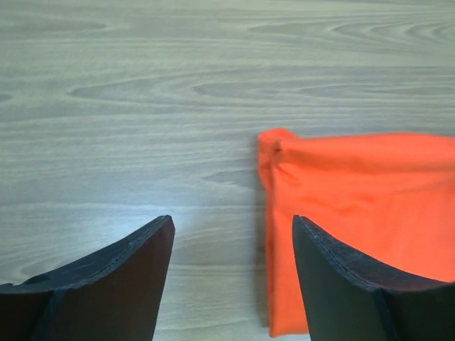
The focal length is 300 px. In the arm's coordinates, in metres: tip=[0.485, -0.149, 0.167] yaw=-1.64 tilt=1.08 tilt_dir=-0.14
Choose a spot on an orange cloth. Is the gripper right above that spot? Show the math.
Orange cloth: at (394, 195)
Where the gripper would land: (217, 232)
Gap right in the picture: about 0.172 m
Gap up in the picture: about 0.035 m
Picture right, in the arm's axes = (cos(yaw), sin(yaw)) = (cos(-1.64), sin(-1.64)) = (-0.069, -0.998)
Picture up, in the arm's axes = (-sin(yaw), cos(yaw)) = (0.998, -0.069)
Move = gap right * picture right + gap up * picture up = 0.172 * (-0.069, -0.998) + 0.035 * (0.998, -0.069) = (0.023, -0.174) m
Target = tip + move = (0.485, -0.149) + (0.023, -0.174) = (0.508, -0.323) m
Length of the move = sqrt(0.023^2 + (-0.174)^2) = 0.176 m
Lined up (within 0.02 m)? 0.176 >= 0.02, so no
